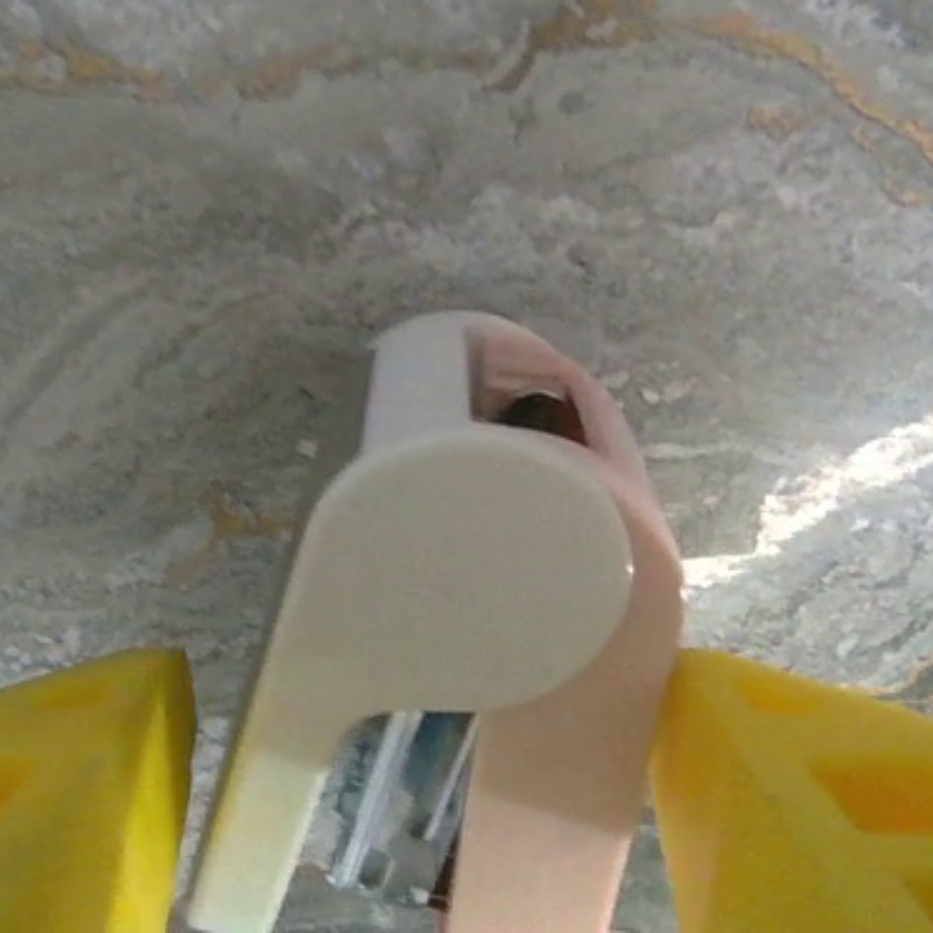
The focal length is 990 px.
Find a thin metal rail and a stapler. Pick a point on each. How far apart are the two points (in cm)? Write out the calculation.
Thin metal rail: pixel (378, 796), depth ~ 9.6 cm
Stapler: pixel (458, 559), depth ~ 7.5 cm
Offset in the image plane ~ 2.9 cm
Depth offset = 9.6 - 7.5 = 2.1 cm
Distance = sqrt(offset in the image plane**2 + depth offset**2) = sqrt(2.9**2 + 2.1**2) = 3.6 cm
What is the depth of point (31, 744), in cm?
7.1
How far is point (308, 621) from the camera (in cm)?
7.6
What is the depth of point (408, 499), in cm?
7.3
